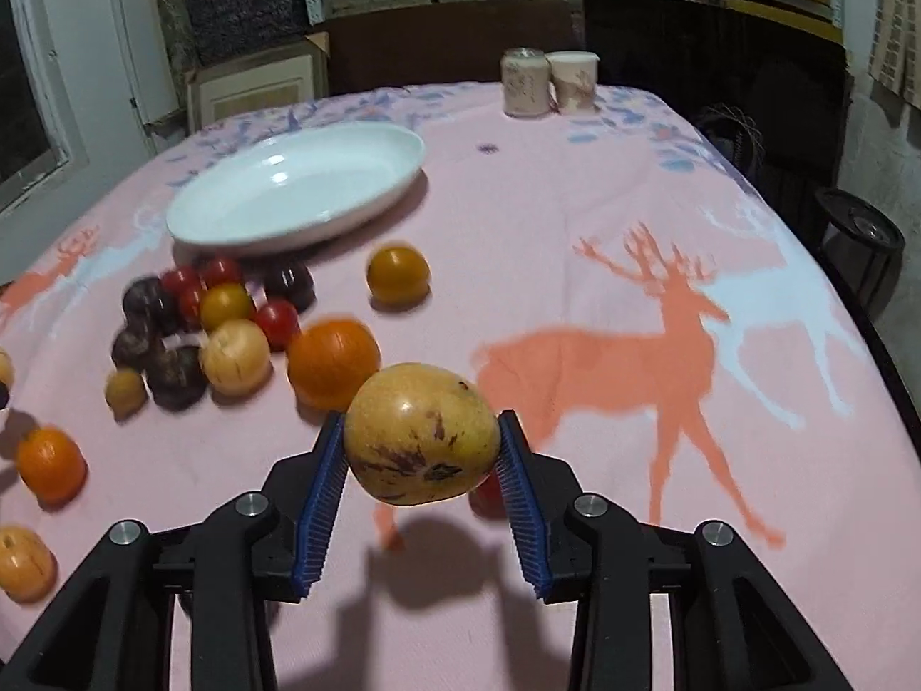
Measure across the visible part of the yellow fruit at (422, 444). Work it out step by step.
True size ~ 3.7 cm
Opposite edges: (408, 364), (433, 501)
Size in pixels = sqrt((433 - 408)**2 + (501 - 364)**2) = 139 px
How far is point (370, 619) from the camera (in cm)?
13.4
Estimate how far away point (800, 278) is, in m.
0.229
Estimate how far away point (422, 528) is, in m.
0.164
